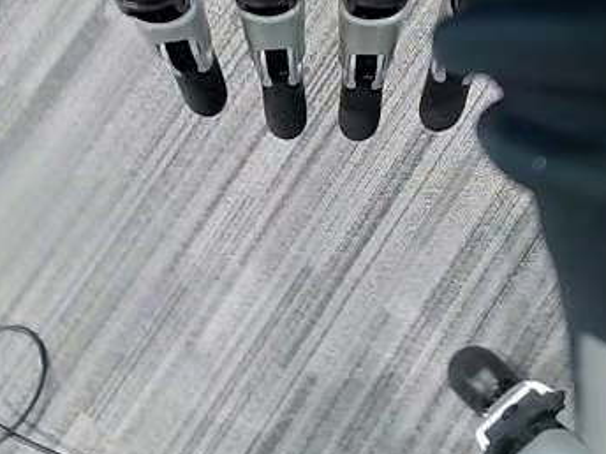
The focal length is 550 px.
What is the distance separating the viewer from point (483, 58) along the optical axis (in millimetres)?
63

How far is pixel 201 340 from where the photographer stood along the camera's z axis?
584 millimetres

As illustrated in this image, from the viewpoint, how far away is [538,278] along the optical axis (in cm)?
51.4

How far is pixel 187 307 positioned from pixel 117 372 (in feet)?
0.33

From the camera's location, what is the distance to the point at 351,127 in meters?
0.20

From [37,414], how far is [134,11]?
60.3cm

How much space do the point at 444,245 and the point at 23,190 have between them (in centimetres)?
48.0

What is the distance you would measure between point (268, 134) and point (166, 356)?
10.22 inches

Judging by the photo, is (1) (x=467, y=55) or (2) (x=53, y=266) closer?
(1) (x=467, y=55)

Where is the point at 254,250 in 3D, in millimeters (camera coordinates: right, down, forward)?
(-51, 25, 585)

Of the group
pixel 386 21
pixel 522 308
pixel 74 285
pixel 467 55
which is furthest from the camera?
pixel 74 285

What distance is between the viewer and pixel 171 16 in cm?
13.1

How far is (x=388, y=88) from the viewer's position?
0.58 metres

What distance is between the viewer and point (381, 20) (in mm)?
128

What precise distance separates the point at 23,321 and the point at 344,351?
360 mm

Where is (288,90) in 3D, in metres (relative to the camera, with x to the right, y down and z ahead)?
(-0.005, -0.047, 0.188)

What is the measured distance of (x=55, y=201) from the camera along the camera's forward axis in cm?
64.2

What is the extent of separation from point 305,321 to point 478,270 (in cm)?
18.0

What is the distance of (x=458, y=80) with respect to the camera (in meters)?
0.14

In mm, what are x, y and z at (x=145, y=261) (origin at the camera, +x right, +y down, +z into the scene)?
(-171, 37, 610)

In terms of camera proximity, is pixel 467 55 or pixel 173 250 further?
pixel 173 250

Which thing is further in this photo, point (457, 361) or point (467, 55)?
point (457, 361)

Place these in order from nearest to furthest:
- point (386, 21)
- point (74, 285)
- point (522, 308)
point (386, 21)
point (522, 308)
point (74, 285)
